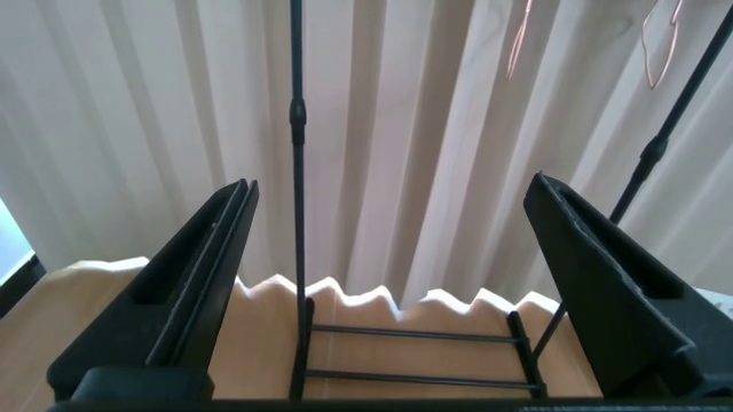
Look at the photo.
- does the surface at x=668, y=110 exceed 2400 millimetres in distance from the camera
- no
- Camera distance of the surface at x=236, y=110? Report lengths in mm. A rough figure will do.
- 997 millimetres
- What distance separates the surface at x=182, y=211 from the camera? Report lengths in mm. A rough figure will do.
- 1233 millimetres
- Compute the depth difference, the surface at x=496, y=335 minus the surface at x=199, y=176. Report lengths in mm. A rough figure will do.
- 190 millimetres
- What is the depth value of the surface at x=261, y=393? Report lengths in mm. A rough figure will do.
- 1115 millimetres
